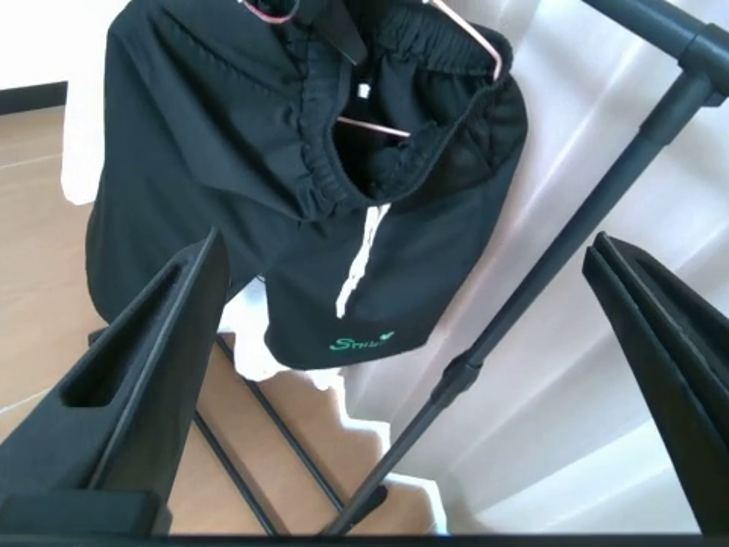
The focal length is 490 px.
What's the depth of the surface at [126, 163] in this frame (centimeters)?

41.1 centimeters.

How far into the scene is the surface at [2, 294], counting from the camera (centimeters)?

131.6 centimeters.

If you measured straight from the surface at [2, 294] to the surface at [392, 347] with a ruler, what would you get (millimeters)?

1167 millimeters.

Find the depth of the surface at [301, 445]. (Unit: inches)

50.1 inches.

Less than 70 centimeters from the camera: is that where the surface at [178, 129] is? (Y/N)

Y.

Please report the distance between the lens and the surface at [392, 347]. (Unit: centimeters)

72.6 centimeters.

